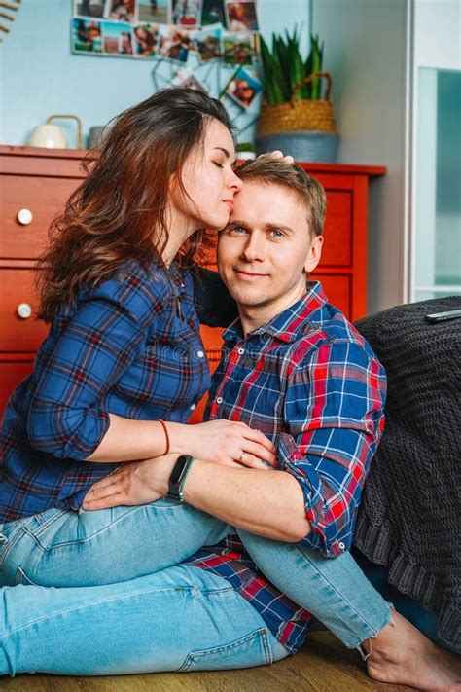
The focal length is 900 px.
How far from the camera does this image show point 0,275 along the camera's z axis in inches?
93.4

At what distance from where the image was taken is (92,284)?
1244mm

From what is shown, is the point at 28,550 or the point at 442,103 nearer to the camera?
the point at 28,550

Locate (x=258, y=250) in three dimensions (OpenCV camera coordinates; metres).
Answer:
(0.04, -0.15, 1.40)

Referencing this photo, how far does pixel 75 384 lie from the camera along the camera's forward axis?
1.20 metres

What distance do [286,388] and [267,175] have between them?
353 mm

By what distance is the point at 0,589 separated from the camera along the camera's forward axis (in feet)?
4.23

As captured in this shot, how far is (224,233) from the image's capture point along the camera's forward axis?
1.47 m

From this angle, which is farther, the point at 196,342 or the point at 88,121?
the point at 88,121

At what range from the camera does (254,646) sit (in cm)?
132

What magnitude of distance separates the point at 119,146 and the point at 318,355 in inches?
17.2

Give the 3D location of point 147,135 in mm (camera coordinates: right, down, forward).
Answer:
(-125, -315, 1345)

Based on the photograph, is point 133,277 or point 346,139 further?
point 346,139

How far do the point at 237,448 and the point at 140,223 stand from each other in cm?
36

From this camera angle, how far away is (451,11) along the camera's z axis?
247 cm

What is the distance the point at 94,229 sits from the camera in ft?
4.34

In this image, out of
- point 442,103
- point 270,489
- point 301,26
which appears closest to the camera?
point 270,489

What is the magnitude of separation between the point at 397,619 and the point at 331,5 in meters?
2.28

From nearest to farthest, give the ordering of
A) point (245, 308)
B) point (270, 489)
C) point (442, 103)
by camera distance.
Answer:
point (270, 489) → point (245, 308) → point (442, 103)

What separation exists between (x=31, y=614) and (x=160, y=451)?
0.29m

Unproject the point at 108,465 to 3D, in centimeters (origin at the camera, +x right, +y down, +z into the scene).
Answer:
(-18, 18, 135)

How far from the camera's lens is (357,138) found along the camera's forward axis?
9.31 feet

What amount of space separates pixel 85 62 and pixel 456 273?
54.6 inches
